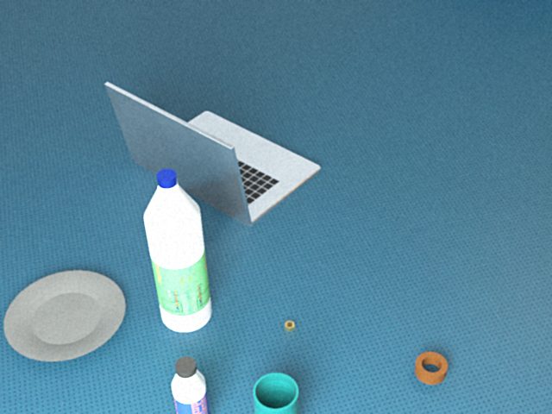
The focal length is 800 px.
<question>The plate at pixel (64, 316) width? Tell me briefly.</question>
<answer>0.21 metres or so.</answer>
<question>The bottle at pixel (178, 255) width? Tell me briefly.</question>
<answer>0.09 metres or so.</answer>
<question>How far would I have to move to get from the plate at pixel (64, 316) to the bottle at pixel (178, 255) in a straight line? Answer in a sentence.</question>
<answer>I get 0.29 metres.</answer>
